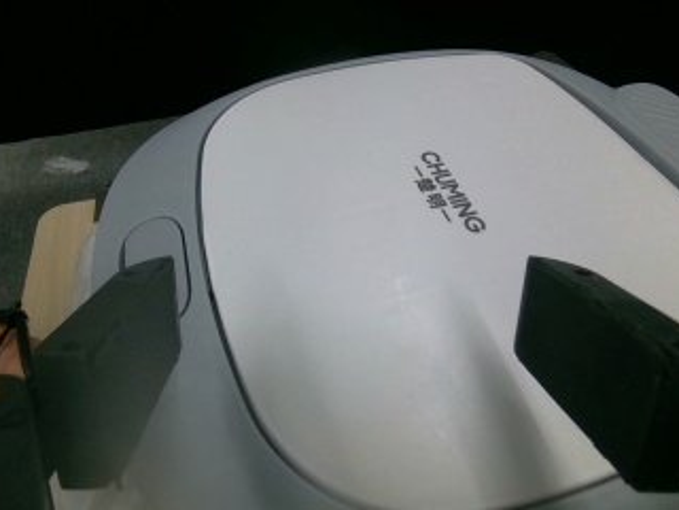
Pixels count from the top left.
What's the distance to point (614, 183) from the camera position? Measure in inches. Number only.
6.2
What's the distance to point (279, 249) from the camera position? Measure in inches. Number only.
5.4
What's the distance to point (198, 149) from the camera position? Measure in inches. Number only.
6.6
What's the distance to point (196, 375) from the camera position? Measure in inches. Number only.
4.5
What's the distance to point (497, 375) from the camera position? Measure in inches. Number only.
4.2
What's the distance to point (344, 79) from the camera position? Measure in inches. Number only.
7.7
